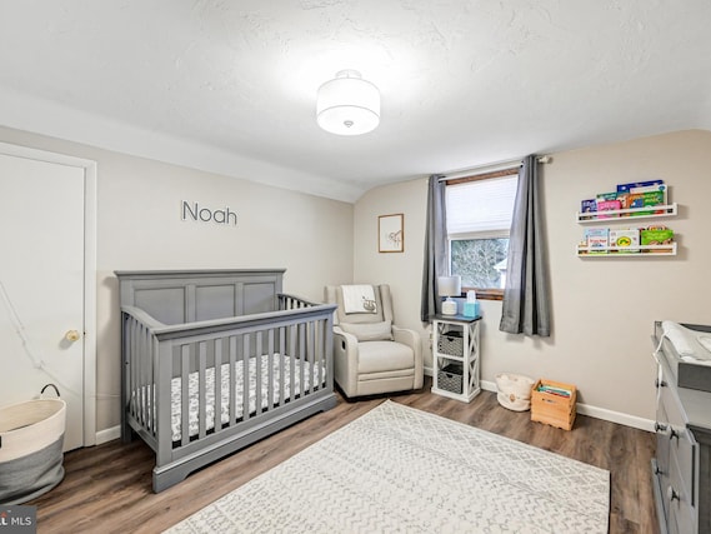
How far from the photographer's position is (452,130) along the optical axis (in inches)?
92.0

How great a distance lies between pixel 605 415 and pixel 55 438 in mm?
3782

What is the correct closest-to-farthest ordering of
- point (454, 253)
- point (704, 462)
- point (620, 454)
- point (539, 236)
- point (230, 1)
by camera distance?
point (704, 462) → point (230, 1) → point (620, 454) → point (539, 236) → point (454, 253)

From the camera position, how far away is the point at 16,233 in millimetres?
1898

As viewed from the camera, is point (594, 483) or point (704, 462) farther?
point (594, 483)

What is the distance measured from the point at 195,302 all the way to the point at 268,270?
72cm

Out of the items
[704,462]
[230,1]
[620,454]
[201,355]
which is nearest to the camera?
[704,462]

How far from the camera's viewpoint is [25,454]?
5.36 ft

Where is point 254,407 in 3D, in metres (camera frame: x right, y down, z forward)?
(-0.71, 0.98, 2.25)

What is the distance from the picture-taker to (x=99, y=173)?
220 centimetres

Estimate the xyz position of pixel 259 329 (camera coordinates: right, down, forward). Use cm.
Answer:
(-68, 44, 226)

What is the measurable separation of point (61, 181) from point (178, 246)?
0.81 m

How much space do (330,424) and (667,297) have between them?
2.67m

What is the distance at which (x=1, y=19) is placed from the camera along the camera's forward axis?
4.03 ft

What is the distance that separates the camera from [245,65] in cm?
155

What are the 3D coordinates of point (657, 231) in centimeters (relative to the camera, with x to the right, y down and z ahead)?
(218, -25, 238)

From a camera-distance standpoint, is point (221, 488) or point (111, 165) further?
point (111, 165)

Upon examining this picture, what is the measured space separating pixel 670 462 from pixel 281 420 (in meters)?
2.14

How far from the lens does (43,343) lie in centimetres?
200

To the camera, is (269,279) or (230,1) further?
(269,279)

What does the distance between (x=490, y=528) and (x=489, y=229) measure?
246 cm

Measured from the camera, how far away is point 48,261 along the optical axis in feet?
6.57

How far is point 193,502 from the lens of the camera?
1677 millimetres
